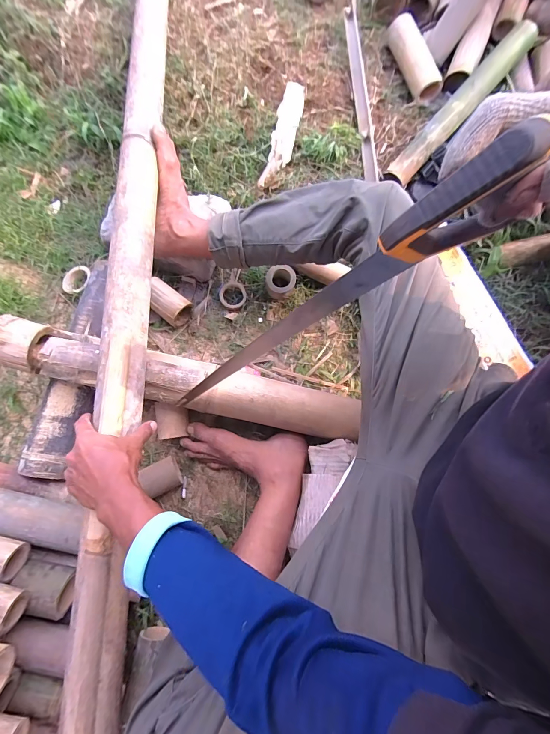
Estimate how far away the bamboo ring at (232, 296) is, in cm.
75.5
